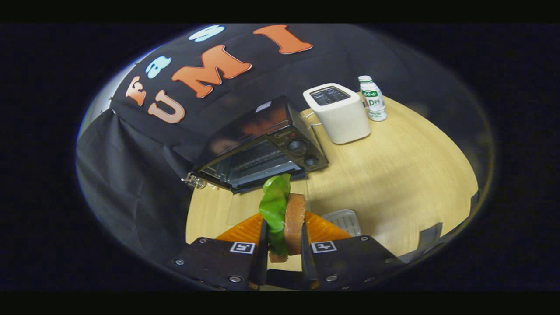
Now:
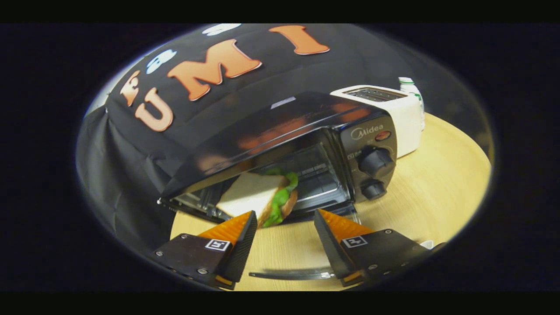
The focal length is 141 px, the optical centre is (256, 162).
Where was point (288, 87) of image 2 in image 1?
[277, 83]
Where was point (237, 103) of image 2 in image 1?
[236, 98]
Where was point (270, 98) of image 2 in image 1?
[264, 93]
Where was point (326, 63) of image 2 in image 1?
[310, 60]
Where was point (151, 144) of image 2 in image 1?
[166, 134]
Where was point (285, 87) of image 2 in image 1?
[275, 84]
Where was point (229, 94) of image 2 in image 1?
[230, 91]
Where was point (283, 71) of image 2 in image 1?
[271, 71]
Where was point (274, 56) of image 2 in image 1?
[262, 60]
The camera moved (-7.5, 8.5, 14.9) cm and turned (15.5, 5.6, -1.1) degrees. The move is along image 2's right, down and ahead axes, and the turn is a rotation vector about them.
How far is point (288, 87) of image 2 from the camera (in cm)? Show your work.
Match in image 1: (277, 83)
Lens distortion: too large to triangulate
Depth by eye: about 41.7 cm
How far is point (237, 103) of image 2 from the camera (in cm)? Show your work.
Match in image 1: (236, 98)
Lens distortion: too large to triangulate
Depth by eye: about 47.2 cm
